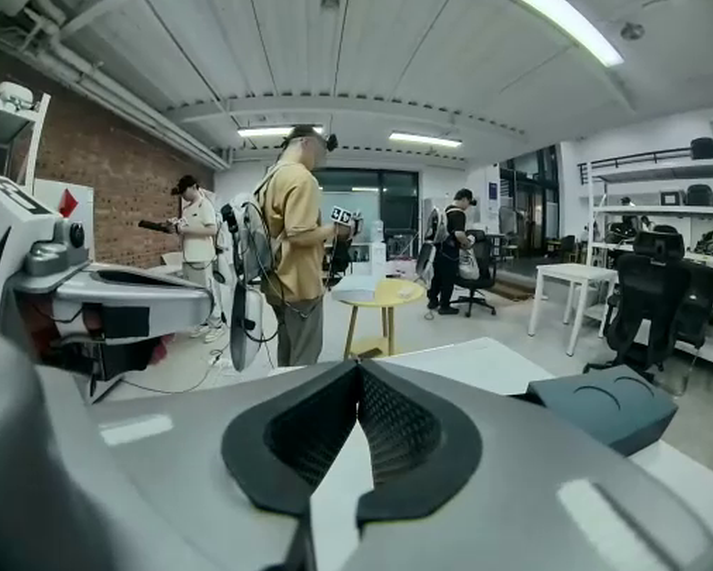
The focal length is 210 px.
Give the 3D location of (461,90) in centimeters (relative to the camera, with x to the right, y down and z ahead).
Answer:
(129.8, -235.3, 180.6)

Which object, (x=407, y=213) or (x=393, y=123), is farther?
(x=407, y=213)

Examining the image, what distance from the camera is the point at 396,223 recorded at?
15.686ft

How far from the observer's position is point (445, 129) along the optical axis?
2890 mm

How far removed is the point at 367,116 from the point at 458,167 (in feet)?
9.407

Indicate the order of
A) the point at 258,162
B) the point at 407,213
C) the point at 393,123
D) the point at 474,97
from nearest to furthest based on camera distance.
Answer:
the point at 474,97 < the point at 393,123 < the point at 258,162 < the point at 407,213

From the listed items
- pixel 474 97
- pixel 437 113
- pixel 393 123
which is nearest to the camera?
pixel 474 97

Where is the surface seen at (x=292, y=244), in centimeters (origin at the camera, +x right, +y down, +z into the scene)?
(-28.3, -17.6, 90.1)

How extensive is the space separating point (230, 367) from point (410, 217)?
4547 millimetres

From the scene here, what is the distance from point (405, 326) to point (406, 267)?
7.459 feet

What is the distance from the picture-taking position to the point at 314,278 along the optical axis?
99.0 cm

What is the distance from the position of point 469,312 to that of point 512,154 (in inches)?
131.62

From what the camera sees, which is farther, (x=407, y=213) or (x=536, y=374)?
(x=407, y=213)

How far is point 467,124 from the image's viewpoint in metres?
2.444

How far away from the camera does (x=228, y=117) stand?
2.320 m

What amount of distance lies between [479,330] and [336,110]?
321.2 cm

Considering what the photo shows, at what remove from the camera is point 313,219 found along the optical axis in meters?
0.856

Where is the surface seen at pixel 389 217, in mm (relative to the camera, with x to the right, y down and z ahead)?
(769, -1564, 4724)

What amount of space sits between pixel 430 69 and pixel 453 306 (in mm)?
3039

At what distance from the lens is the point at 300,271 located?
949 millimetres

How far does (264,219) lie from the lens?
2.986 feet

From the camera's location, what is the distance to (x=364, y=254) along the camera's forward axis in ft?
15.965

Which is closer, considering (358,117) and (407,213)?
(358,117)
